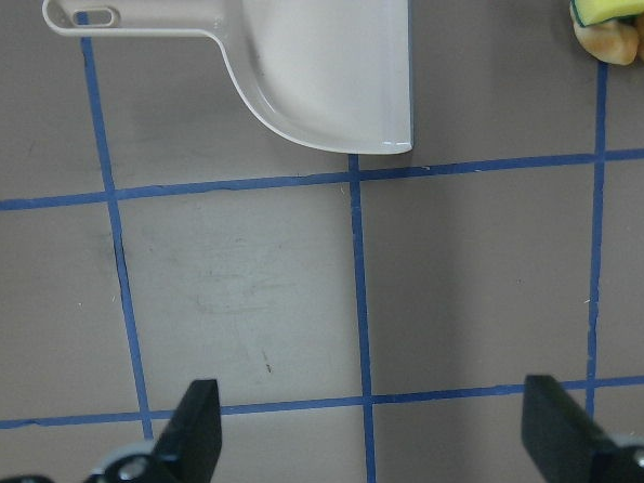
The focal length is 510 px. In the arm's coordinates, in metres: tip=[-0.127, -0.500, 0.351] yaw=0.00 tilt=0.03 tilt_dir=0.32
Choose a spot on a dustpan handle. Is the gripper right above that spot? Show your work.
Dustpan handle: at (60, 18)
Where the gripper would land: (345, 227)
Gap right in the image ≈ -0.215 m
Gap up in the image ≈ 0.176 m
Image right, in the arm's axes = (cos(yaw), sin(yaw)) = (cos(0.00), sin(0.00)) = (1.000, 0.000)
Image up, in the arm's axes = (-sin(yaw), cos(yaw)) = (0.000, 1.000)
Move = gap right · image right + gap up · image up = -0.215 · (1.000, 0.000) + 0.176 · (0.000, 1.000) = (-0.215, 0.176) m
New position = tip + move = (-0.127, -0.500) + (-0.215, 0.176) = (-0.342, -0.324) m
Distance to move = √((-0.215)² + 0.176²) = 0.278 m
Lined up (within 0.02 m)? 0.278 ≥ 0.02, so no
